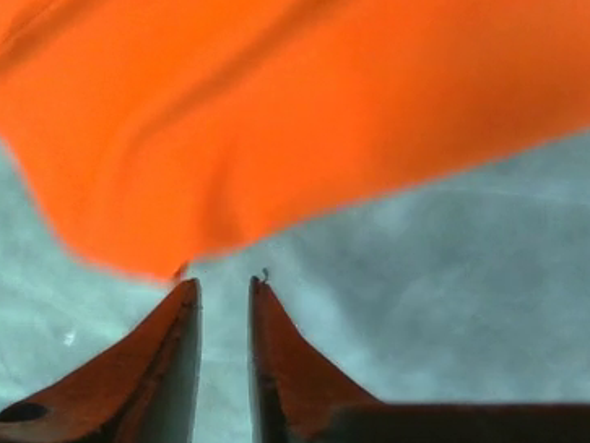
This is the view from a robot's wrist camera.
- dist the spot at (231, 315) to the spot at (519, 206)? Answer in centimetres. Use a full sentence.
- The straight-line distance between the spot at (231, 315) and the spot at (519, 206) is 9.4 cm.
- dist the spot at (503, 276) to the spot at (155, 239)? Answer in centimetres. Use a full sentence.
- The straight-line distance between the spot at (503, 276) and the spot at (155, 239) is 9.8 cm.
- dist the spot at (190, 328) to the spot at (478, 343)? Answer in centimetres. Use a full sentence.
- The straight-line distance between the spot at (190, 328) and the spot at (478, 343) is 10.1 cm.
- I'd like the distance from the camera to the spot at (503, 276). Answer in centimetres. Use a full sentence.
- The range from the camera to the spot at (503, 276) is 17.4 cm.
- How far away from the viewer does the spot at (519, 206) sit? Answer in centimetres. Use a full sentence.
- Seen from the camera, the spot at (519, 206) lies at a depth of 16.1 cm.
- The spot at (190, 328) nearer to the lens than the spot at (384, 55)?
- yes
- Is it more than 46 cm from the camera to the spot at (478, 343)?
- no
